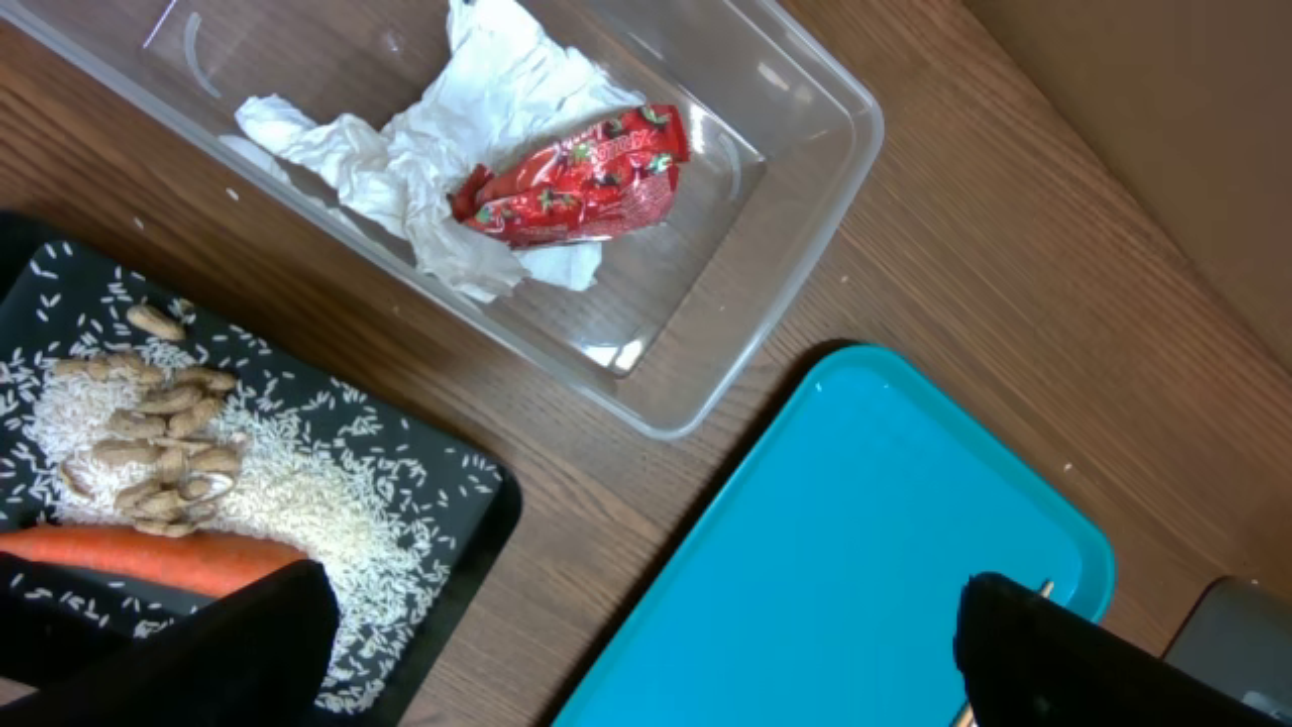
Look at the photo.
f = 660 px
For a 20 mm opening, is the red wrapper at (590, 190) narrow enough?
No

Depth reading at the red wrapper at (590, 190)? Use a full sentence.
From the lens, the red wrapper at (590, 190) is about 308 mm away.

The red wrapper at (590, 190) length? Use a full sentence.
In the real world, the longest dimension of the red wrapper at (590, 190) is about 112 mm.

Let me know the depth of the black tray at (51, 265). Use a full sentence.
The depth of the black tray at (51, 265) is 304 mm.

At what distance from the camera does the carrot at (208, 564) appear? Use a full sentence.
The carrot at (208, 564) sits 320 mm from the camera.

